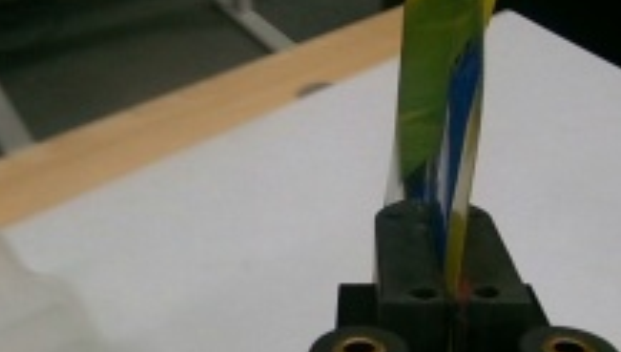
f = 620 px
(1) what is the distance from camera to the surface at (376, 58) minus the distance to the surface at (613, 204)
(in inches)
Solution: 6.6 inches
(2) How far does the surface at (301, 187) lie from the point of view of this shot? (in inches)
Solution: 17.7 inches
(3) The surface at (330, 227) — depth? (in inches)
Solution: 16.6 inches
(4) Which sits in front relative to the camera, the surface at (113, 78) or the surface at (605, 301)?
Solution: the surface at (605, 301)
(5) Roughly how far is the surface at (35, 330) from the surface at (605, 301) in the actual scene? (in inches)
Solution: 13.1 inches
(6) From where this photo was taken, how far away is the surface at (35, 330)? (in inches)
Solution: 12.9 inches
